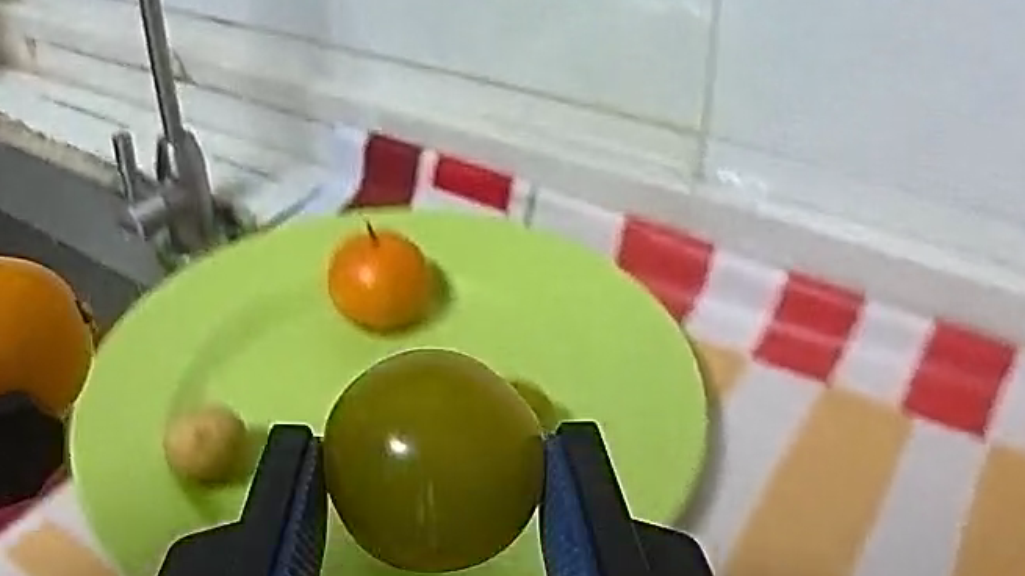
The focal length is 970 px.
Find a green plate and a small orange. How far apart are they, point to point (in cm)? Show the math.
Green plate: pixel (622, 371), depth: about 33.5 cm
Small orange: pixel (374, 280), depth: about 36.2 cm
Gap across the image: about 9.4 cm
Depth gap = 36.2 - 33.5 = 2.7 cm
Straight-line distance = sqrt(gap across the image^2 + depth gap^2) = sqrt(9.4^2 + 2.7^2) = 9.8 cm
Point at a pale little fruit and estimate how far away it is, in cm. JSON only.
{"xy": [202, 442], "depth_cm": 29.3}
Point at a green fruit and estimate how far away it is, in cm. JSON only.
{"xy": [429, 476], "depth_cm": 11.2}
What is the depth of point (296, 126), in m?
0.503
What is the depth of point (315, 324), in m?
0.378
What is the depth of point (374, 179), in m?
0.464
